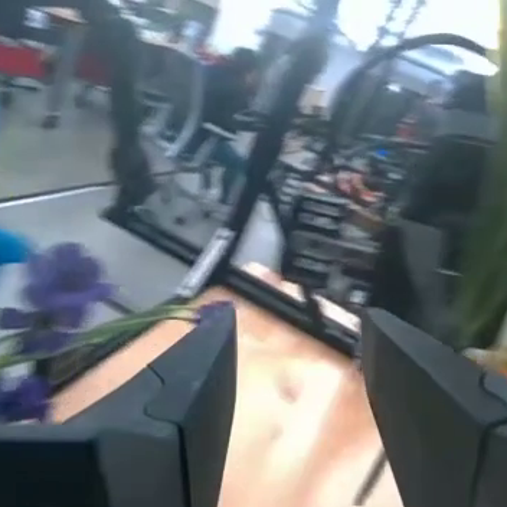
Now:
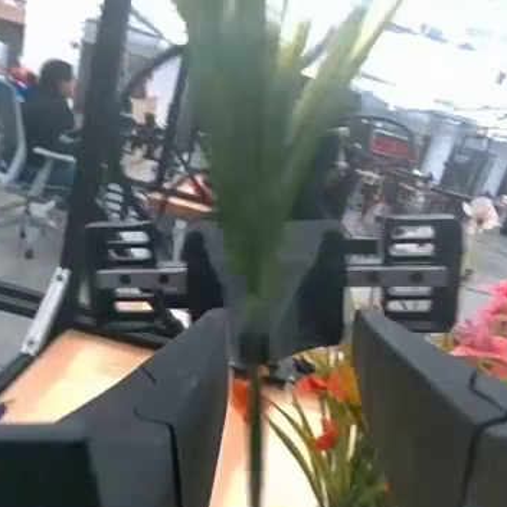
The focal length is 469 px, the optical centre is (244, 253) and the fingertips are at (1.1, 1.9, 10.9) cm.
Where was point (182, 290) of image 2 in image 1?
[369, 266]
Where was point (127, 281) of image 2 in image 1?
[314, 246]
